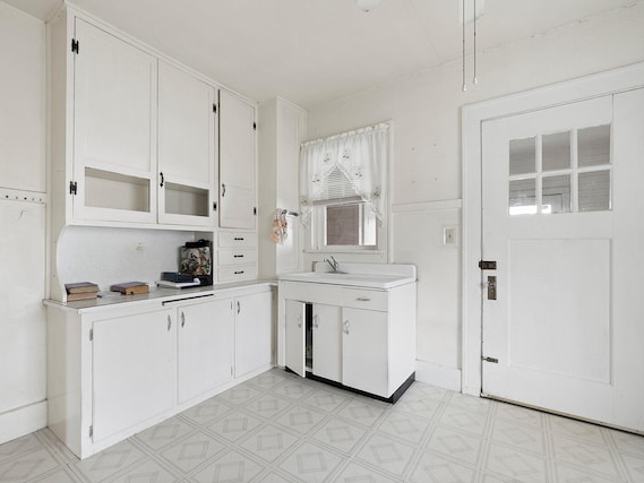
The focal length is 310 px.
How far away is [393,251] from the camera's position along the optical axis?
9.16 feet

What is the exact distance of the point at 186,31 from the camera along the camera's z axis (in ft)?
7.02

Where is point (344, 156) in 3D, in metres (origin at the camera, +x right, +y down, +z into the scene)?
(0.22, -0.82, 3.02)

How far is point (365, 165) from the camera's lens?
2912 millimetres

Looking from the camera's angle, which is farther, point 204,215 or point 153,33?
point 204,215

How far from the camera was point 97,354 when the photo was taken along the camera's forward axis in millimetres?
1772

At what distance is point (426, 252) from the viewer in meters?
2.63

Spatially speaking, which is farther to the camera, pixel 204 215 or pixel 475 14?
pixel 204 215

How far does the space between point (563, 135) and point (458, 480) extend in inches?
88.3

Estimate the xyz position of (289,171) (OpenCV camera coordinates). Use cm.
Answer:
(-34, -73, 323)

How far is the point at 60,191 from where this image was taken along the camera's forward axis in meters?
1.94

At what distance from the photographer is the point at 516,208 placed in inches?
90.2

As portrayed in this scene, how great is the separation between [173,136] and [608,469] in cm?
344

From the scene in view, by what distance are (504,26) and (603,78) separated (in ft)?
2.33

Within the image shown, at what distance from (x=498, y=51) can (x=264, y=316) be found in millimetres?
2887

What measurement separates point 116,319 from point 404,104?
2737 mm

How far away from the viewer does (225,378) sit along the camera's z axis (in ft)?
8.27

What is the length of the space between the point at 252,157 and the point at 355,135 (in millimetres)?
1051

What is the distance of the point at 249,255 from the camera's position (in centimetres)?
313

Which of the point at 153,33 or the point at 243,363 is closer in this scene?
the point at 153,33

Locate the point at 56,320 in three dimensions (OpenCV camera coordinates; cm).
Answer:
(-168, 50, 194)
